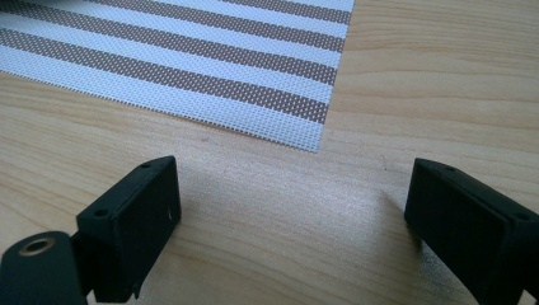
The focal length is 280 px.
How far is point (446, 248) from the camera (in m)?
0.07
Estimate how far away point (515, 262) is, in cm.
5.7
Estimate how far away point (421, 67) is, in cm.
13.6
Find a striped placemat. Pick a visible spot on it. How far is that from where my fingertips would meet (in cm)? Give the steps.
Where the fingertips would meet: at (290, 168), depth ≈ 11.2 cm
Striped placemat: at (225, 62), depth ≈ 13.6 cm
Ahead = object depth - fingertip depth = 13.6 - 11.2 = 2.4 cm
Right of the fingertips ≈ -3.0 cm
Down from the fingertips ≈ -5.1 cm
Total distance = √(ahead² + right² + down²) = √(2.4² + (-3.0)² + (-5.1)²) = 6.4 cm
